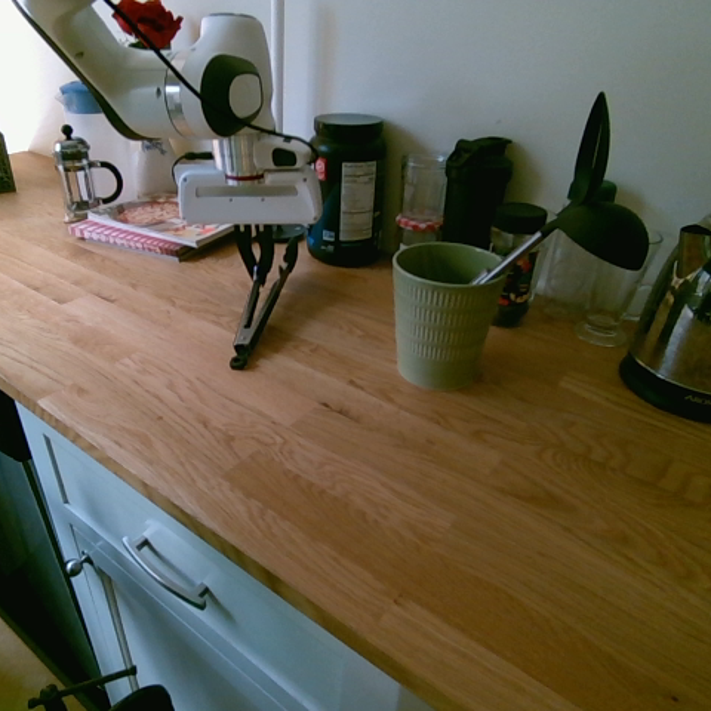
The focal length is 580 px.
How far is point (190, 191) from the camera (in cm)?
79.9
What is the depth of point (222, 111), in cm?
63.3
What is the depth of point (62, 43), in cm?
56.7
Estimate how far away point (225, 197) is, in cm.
79.6
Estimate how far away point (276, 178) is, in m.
0.762
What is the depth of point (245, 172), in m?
0.750
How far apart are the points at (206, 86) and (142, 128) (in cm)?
10.3
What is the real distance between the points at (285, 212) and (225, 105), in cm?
18.9
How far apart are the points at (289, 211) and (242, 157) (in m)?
0.096
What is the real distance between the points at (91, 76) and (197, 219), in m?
0.239
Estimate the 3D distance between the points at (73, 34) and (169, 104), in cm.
11.2
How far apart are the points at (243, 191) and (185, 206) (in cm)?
8.7
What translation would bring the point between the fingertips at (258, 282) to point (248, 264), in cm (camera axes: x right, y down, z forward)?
-1.3, -2.3, -2.5
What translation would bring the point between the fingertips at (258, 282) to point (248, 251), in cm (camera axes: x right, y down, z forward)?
-1.2, -4.1, -3.6
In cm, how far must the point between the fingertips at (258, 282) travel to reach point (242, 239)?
7.4
